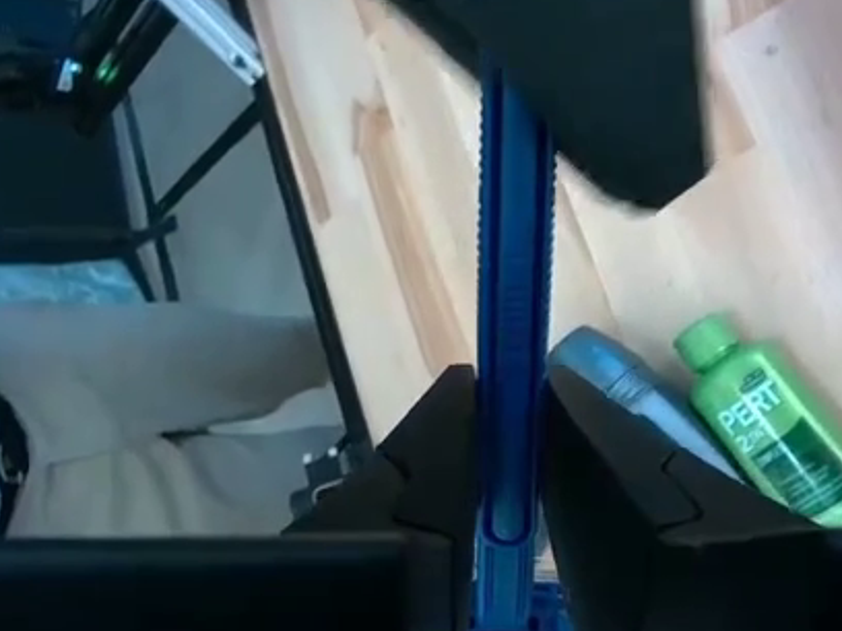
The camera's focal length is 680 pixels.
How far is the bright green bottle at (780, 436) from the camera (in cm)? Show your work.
True size: about 3.6 cm
Opposite edges: (743, 466), (821, 405)
Size in pixels = sqrt((821 - 743)^2 + (466 - 405)^2) = 99 px
Distance = focal length * true size / size in pixels = 680 * 3.6 / 99 = 24.7 cm
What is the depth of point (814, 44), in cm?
25.5
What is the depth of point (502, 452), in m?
0.087
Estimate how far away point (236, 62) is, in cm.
48.7
